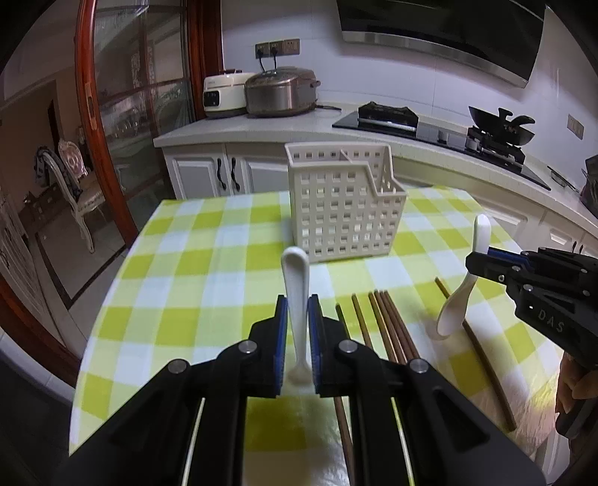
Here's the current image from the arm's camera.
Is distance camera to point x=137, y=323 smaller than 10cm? nope
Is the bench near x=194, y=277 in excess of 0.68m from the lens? nope
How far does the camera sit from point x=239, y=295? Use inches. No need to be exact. 11in
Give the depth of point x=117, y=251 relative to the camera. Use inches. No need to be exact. 58in
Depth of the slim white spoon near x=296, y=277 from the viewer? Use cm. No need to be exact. 14cm
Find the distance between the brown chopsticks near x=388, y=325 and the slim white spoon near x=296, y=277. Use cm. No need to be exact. 16cm
